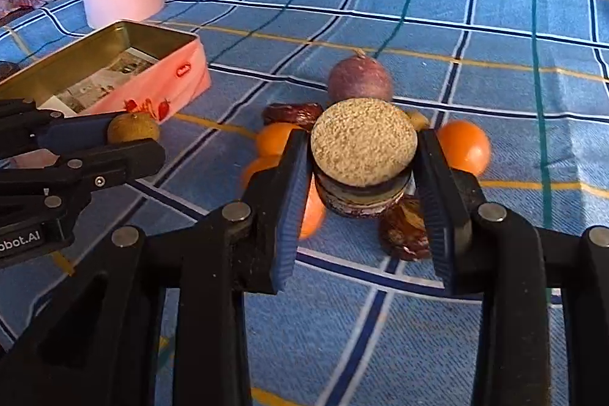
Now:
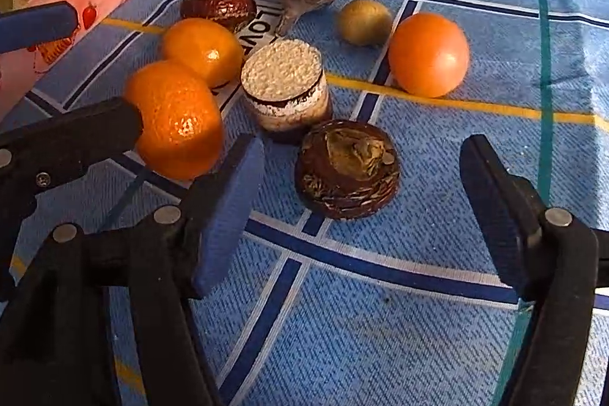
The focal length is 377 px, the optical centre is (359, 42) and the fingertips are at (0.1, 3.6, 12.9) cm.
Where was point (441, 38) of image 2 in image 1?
[468, 137]
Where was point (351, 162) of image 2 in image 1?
[419, 219]
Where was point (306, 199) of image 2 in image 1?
[389, 248]
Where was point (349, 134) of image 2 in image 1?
[416, 202]
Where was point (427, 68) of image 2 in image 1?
[461, 159]
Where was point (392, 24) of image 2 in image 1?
[431, 129]
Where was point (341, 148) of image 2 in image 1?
[412, 211]
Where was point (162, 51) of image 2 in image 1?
[260, 150]
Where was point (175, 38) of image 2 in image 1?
[268, 140]
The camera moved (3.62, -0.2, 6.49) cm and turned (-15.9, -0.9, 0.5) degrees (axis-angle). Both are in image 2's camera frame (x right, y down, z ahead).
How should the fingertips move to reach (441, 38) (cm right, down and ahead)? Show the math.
In image 1: (468, 137)
Lens distortion: too large to triangulate
Depth by eye ≈ 15.3 cm
Right of the camera = (x − centre x) × depth / focal length = (441 − 359) × 15.3 / 377 = 3.3 cm
Down from the camera = (y − centre y) × depth / focal length = (38 − 42) × 15.3 / 377 = -0.2 cm
From the fingertips = (right, down, depth) − fingertips = (3.3, -0.2, 15.3) − (0.1, 3.6, 12.9) = (3.2, -3.8, 2.4) cm
Between the fingers? no
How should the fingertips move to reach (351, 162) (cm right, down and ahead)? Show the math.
In image 1: (419, 219)
Lens distortion: too large to triangulate
Depth by eye ≈ 11.8 cm
Right of the camera ≈ -0.3 cm
Down from the camera ≈ 3.9 cm
From the fingertips = (right, down, depth) − fingertips = (-0.3, 3.9, 11.8) − (0.1, 3.6, 12.9) = (-0.4, 0.3, -1.1) cm
Between the fingers? yes
